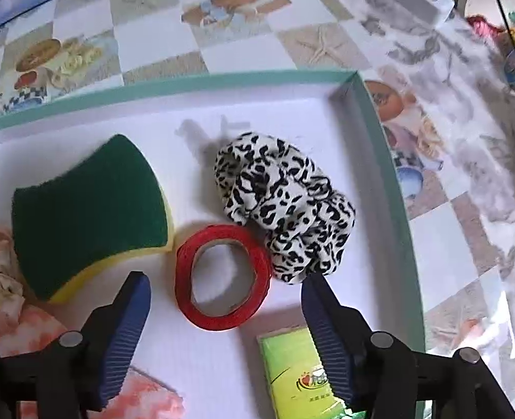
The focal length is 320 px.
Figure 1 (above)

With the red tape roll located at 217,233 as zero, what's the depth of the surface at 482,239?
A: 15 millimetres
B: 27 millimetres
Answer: B
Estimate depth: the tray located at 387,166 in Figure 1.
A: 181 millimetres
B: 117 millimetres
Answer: A
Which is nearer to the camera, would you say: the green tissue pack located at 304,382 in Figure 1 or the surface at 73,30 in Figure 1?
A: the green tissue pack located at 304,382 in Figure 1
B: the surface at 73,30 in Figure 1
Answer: A
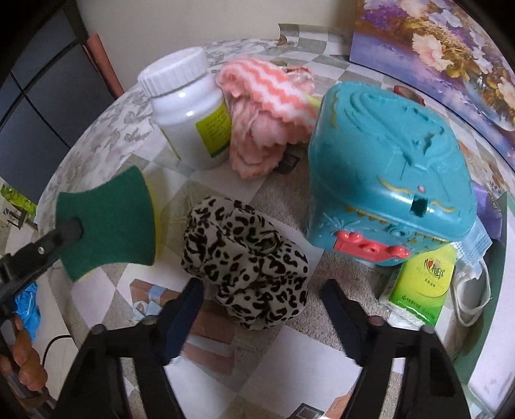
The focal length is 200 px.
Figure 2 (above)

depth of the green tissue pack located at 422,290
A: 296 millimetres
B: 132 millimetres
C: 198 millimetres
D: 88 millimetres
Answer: D
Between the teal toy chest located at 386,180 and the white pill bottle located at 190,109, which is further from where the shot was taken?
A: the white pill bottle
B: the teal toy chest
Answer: A
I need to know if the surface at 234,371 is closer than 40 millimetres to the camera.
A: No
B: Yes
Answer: A
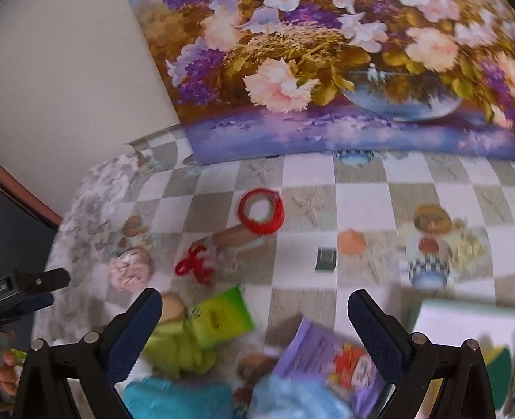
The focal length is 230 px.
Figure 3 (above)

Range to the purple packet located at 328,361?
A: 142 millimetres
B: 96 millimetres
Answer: A
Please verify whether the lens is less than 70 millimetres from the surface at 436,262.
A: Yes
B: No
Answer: B
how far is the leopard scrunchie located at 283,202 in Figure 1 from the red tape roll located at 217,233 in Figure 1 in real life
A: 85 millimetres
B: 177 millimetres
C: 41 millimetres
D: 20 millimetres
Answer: C
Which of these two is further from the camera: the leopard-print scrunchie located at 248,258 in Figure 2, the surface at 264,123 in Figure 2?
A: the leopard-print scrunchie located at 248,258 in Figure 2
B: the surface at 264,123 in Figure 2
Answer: B
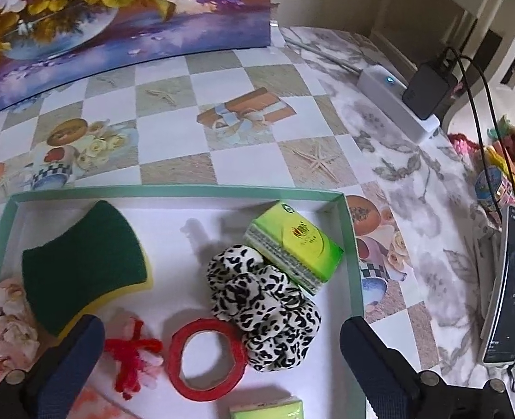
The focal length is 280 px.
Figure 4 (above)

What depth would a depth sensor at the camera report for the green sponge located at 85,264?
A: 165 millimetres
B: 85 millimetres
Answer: A
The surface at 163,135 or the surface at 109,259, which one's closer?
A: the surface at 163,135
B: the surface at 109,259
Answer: B
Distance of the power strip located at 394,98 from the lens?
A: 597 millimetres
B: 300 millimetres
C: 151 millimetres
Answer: B
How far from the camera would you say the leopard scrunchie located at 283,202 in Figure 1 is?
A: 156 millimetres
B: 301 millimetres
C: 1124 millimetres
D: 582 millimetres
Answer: A
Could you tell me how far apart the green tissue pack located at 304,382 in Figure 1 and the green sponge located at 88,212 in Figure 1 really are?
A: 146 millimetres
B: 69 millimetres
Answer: A
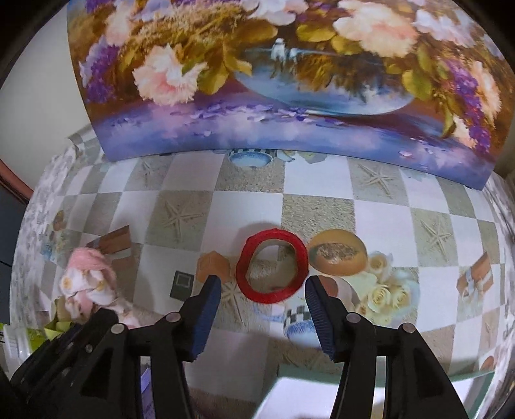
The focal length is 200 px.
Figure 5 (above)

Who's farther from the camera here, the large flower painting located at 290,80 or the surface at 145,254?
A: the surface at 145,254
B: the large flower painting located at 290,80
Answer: A
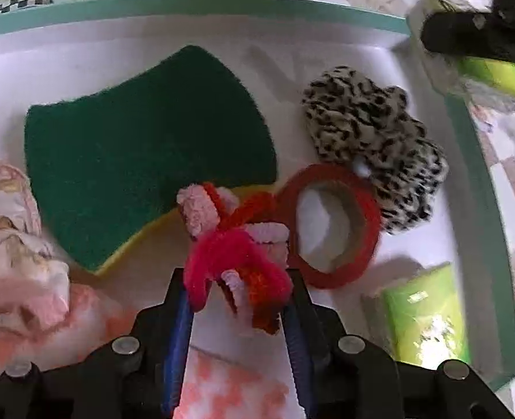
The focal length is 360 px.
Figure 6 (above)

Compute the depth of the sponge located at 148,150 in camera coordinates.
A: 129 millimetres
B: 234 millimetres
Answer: A
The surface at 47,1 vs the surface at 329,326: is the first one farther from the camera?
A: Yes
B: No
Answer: A
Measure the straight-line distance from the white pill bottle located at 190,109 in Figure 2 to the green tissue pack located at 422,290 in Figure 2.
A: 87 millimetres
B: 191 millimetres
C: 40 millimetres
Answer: B
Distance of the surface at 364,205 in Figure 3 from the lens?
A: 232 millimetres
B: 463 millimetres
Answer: A
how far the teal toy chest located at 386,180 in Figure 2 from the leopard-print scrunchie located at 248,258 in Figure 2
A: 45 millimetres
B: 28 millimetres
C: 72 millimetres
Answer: C
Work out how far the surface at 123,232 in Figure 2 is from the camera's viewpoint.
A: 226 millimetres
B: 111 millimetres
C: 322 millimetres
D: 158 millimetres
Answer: B
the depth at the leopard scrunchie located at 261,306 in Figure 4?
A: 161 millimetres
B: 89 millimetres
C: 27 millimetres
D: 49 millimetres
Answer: A
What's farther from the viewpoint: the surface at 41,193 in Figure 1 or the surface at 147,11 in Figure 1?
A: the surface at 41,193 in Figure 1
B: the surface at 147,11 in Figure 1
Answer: B
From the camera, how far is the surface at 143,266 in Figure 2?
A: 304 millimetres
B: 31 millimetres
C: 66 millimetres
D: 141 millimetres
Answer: D
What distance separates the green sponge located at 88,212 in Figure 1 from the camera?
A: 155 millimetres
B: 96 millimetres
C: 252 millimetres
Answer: A
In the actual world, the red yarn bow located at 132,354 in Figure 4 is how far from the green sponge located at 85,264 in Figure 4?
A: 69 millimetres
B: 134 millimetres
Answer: A
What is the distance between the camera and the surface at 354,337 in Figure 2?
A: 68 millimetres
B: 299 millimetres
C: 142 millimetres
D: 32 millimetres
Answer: A
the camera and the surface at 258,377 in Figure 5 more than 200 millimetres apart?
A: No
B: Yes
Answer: A
